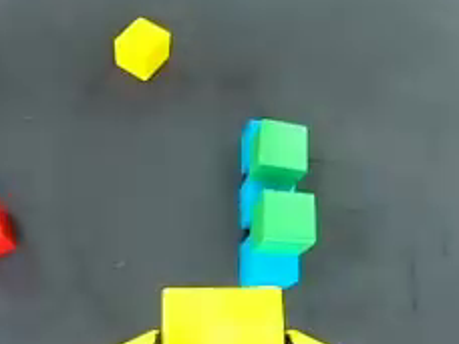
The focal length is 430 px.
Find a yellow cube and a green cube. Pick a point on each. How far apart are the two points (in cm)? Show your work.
Yellow cube: at (141, 47), depth ≈ 29.5 cm
Green cube: at (280, 212), depth ≈ 23.3 cm
Offset across the image ≈ 14.9 cm
Depth offset = 29.5 - 23.3 = 6.2 cm
Straight-line distance = sqrt(offset across the image^2 + depth offset^2) = sqrt(14.9^2 + 6.2^2) = 16.1 cm
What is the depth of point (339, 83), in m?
0.354
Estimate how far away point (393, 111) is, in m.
0.355
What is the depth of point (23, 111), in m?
0.288
